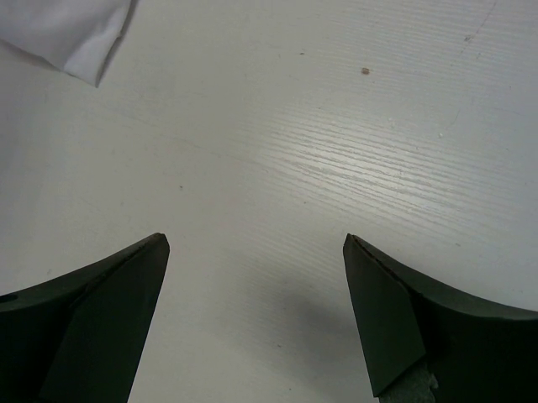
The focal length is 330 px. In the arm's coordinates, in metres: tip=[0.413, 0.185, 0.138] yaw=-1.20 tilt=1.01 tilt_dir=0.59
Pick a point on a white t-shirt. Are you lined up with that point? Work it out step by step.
White t-shirt: pixel (76, 34)
Where the gripper would land, going straight down: (311, 239)
Offset right in the image ≈ -0.239 m
Offset up in the image ≈ 0.207 m
Image right, in the arm's axes = (cos(yaw), sin(yaw)) = (cos(-1.20), sin(-1.20)) = (0.362, -0.932)
Image up, in the arm's axes = (-sin(yaw), cos(yaw)) = (0.932, 0.362)
Move = offset right × image right + offset up × image up = -0.239 × (0.362, -0.932) + 0.207 × (0.932, 0.362) = (0.106, 0.298) m
Goal = tip + move = (0.413, 0.185) + (0.106, 0.298) = (0.519, 0.483) m
Distance to move = √(0.106² + 0.298²) = 0.316 m
Lined up (within 0.02 m)? 0.316 ≥ 0.02, so no
